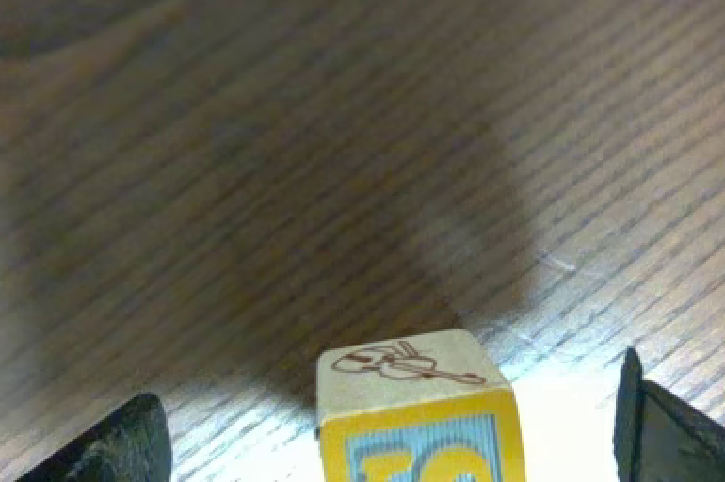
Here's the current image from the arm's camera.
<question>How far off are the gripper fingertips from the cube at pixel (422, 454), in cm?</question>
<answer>1.2 centimeters</answer>
